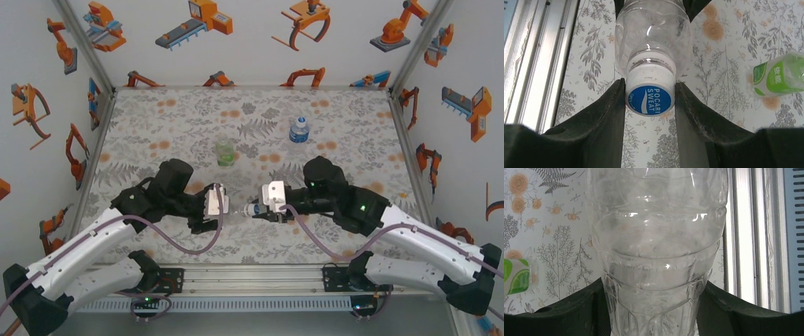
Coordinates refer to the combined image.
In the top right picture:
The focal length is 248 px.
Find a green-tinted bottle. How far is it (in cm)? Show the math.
Location: (791, 72)
Edge pixels: (794, 52), (801, 91)
Size in pixels = √((801 - 794)² + (91 - 52)²) = 40 px
Actual size ≈ 6.1 cm
Depth = focal length × actual size / size in pixels = 248 × 6.1 / 40 = 37.8 cm
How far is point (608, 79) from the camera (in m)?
0.396
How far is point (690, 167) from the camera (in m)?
0.089
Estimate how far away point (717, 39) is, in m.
0.481
